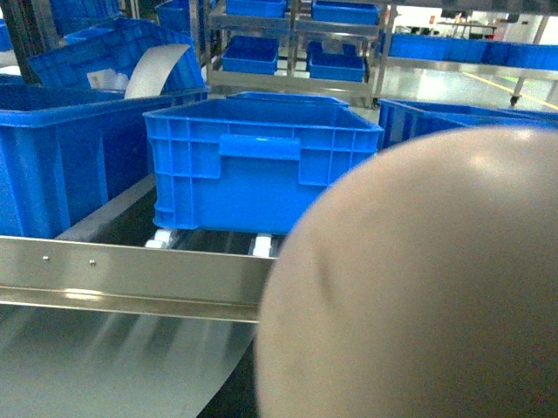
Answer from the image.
depth to the surface at (85, 260) = 431 mm.
depth to the surface at (423, 294) = 61 mm.
depth to the surface at (30, 293) = 444 mm.
estimated 3D distance, the surface at (30, 293) to the surface at (25, 193) = 128 mm.
the surface at (85, 260) / the surface at (423, 294) distance = 461 mm.
the surface at (142, 74) depth estimate = 829 mm.
more distant of the surface at (431, 187) / the surface at (25, 193) = The surface at (25, 193).
